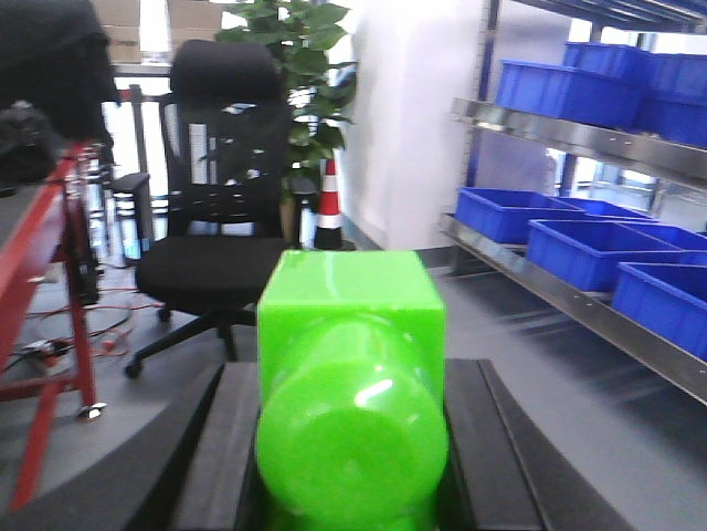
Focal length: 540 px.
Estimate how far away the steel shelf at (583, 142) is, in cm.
166.9
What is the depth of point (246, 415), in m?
0.093
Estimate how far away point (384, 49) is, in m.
2.481
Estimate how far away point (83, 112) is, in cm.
174.9
